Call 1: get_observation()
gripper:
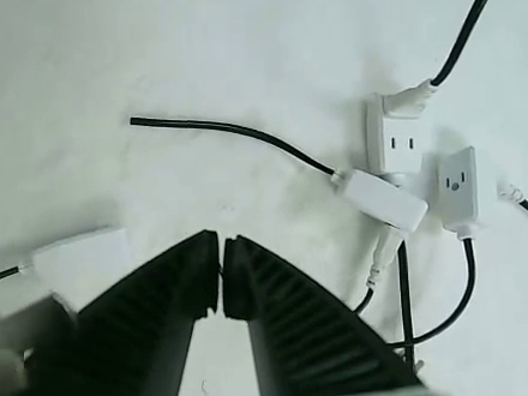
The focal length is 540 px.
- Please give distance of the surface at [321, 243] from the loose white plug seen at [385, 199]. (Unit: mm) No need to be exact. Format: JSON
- {"result_mm": 48}
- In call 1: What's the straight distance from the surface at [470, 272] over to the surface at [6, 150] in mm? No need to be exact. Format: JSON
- {"result_mm": 291}
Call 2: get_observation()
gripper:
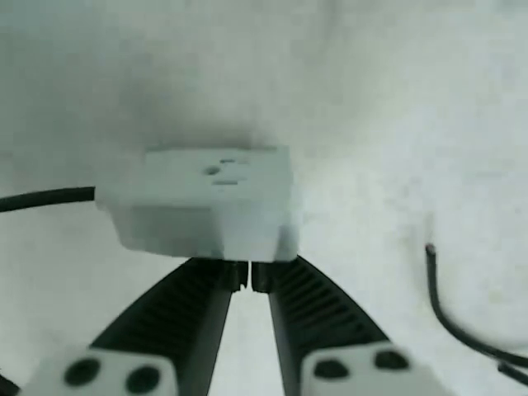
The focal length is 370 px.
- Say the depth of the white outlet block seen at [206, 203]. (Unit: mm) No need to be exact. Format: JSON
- {"result_mm": 97}
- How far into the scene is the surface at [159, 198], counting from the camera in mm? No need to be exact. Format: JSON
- {"result_mm": 95}
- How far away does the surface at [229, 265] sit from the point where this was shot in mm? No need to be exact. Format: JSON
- {"result_mm": 120}
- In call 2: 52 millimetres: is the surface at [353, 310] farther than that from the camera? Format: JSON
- {"result": true}
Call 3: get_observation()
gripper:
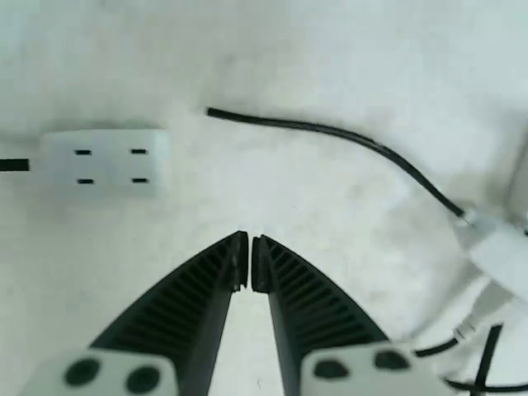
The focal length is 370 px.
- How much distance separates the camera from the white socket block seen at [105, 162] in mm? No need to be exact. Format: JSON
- {"result_mm": 182}
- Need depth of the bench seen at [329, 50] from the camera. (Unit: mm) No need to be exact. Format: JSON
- {"result_mm": 172}
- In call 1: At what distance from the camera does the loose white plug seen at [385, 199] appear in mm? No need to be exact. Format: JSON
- {"result_mm": 327}
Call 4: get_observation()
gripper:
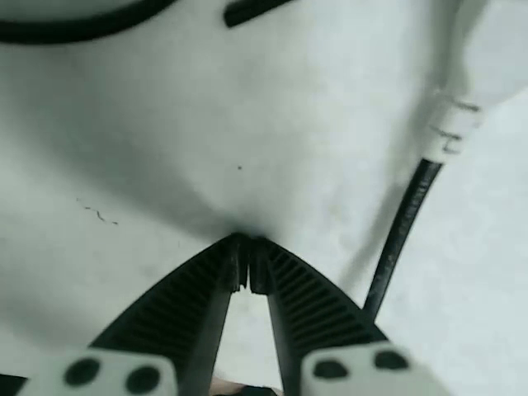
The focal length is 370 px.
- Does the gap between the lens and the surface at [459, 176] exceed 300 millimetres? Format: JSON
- {"result": false}
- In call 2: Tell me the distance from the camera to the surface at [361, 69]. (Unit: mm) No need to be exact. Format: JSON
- {"result_mm": 111}
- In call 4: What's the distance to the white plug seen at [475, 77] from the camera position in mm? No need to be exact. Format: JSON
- {"result_mm": 111}
